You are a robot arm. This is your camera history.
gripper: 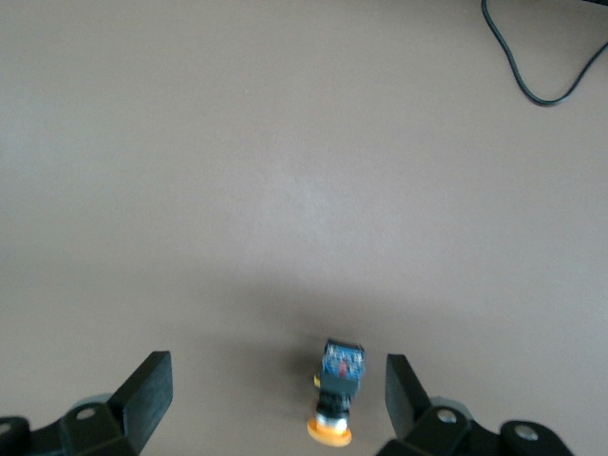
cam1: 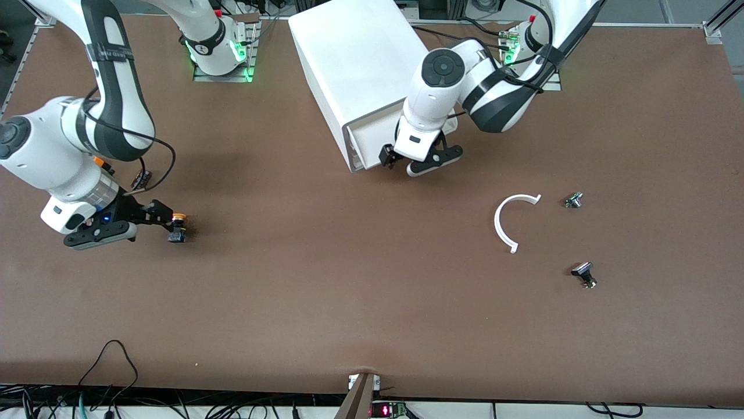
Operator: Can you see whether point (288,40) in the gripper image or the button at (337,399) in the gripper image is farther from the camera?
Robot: Point (288,40) in the gripper image
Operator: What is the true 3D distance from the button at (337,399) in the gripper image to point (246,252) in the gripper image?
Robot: 0.152 m
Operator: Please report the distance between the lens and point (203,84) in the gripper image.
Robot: 0.358 m
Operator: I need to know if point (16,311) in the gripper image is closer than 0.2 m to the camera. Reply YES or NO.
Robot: NO
